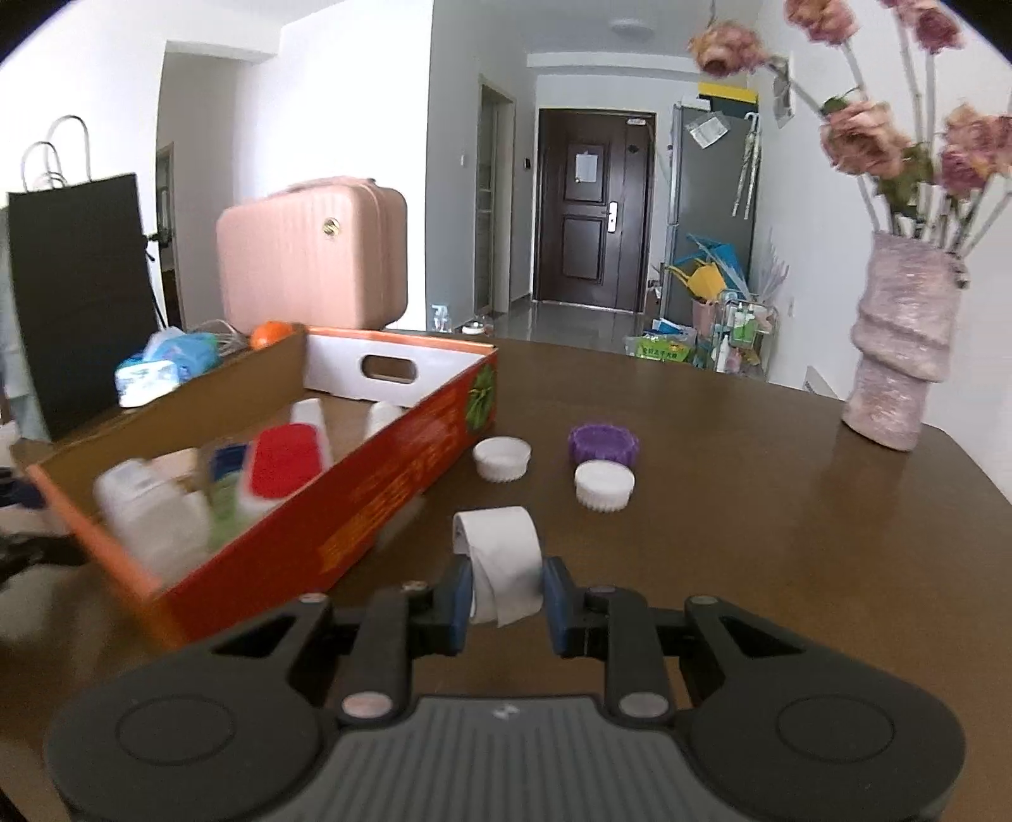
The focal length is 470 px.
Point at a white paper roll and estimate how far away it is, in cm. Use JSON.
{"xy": [503, 563], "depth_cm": 13.1}
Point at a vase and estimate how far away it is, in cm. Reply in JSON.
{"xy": [901, 354], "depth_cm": 36.3}
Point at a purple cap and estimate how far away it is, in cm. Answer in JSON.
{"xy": [601, 442], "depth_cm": 35.7}
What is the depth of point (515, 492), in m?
0.327
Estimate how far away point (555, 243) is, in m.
4.455
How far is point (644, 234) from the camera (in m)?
4.168
